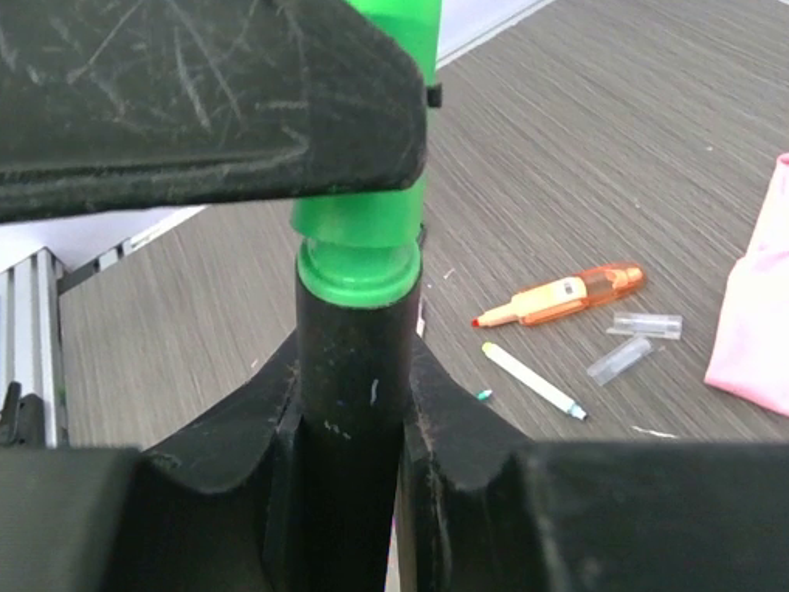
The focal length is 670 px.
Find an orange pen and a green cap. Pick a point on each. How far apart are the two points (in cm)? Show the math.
Orange pen: pixel (599, 285), depth ≈ 44.3 cm
Green cap: pixel (357, 262), depth ≈ 8.0 cm
Gap across the image ≈ 15.7 cm
Depth gap = 44.3 - 8.0 = 36.3 cm
Distance = sqrt(gap across the image^2 + depth gap^2) = sqrt(15.7^2 + 36.3^2) = 39.5 cm
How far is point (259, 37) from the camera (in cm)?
6.1
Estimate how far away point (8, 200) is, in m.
0.059
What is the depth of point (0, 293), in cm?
71.9
